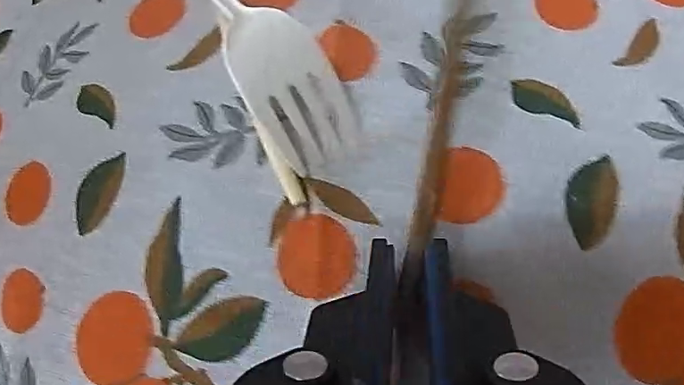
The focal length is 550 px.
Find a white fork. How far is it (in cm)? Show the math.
Position in the image: (269, 47)
Opposite edges: (222, 58), (298, 20)
Apparent size = sqrt((298 - 222)^2 + (58 - 20)^2) = 85 px
True size: about 2.3 cm
Distance from the camera = focal length * true size / apparent size = 550 * 2.3 / 85 = 14.9 cm
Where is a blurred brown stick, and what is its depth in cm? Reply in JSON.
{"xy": [446, 93], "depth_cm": 15.5}
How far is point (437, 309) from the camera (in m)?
0.099
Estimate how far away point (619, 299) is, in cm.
12.5
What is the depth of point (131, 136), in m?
0.152
